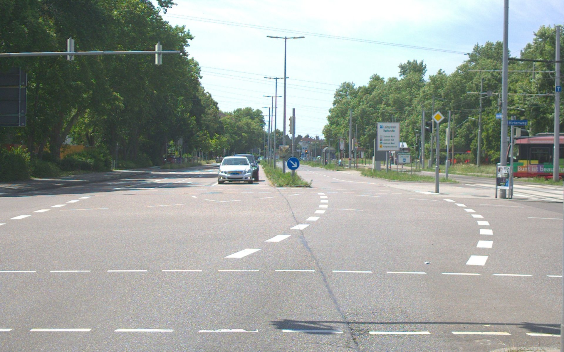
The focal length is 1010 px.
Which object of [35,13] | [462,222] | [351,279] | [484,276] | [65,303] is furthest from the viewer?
[35,13]

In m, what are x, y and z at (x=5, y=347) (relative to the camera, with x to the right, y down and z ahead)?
(-2.12, 1.35, 7.78)

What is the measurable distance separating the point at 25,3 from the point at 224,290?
1336 inches

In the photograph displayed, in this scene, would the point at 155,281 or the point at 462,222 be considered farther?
the point at 462,222

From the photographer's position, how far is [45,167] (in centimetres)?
6207

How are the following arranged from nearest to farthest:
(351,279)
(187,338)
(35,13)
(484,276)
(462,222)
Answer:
(187,338) < (351,279) < (484,276) < (462,222) < (35,13)

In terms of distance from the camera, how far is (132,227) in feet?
66.7

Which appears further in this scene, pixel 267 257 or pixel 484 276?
pixel 267 257

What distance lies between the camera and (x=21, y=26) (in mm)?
45662

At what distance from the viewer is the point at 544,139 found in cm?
7380

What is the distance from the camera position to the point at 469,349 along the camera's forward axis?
26.3 feet

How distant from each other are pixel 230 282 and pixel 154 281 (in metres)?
0.89

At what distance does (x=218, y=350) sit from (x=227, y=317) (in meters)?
1.59

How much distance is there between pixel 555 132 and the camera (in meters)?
73.9

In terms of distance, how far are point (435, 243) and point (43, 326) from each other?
10131 millimetres

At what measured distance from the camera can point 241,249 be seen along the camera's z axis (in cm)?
1583

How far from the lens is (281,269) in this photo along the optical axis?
13099 mm

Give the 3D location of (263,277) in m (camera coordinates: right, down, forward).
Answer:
(-0.20, 1.26, 12.15)

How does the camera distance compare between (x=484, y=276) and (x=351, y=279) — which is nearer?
(x=351, y=279)

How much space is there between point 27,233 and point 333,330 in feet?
37.2

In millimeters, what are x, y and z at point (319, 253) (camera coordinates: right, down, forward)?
(593, 1218, 15122)

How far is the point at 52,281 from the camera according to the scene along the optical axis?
11573mm

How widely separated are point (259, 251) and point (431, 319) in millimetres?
6462
